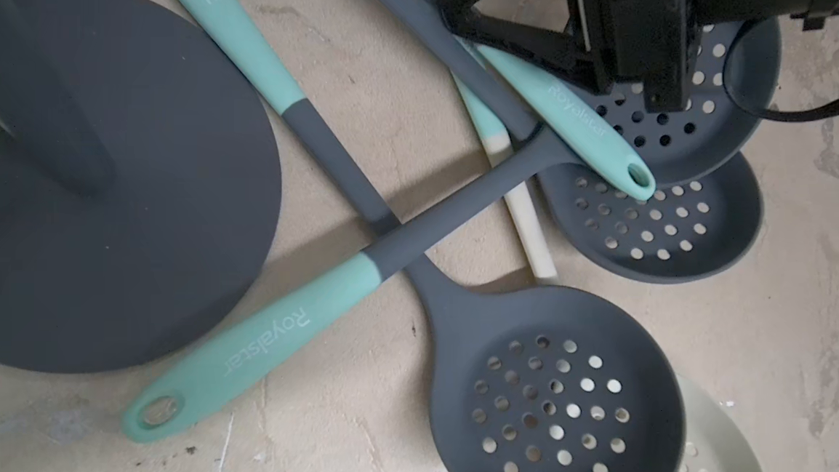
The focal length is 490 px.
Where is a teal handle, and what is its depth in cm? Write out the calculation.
Pixel: (251, 346)
Edges: (233, 326), (267, 372)
Apparent size = √((267 − 233)² + (372 − 326)²) = 57 px
Real size ≈ 2.0 cm
Depth = focal length × real size ÷ apparent size = 490 × 2.0 ÷ 57 = 17.2 cm
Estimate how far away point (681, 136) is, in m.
0.25
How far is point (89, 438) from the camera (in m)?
0.17
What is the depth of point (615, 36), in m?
0.18
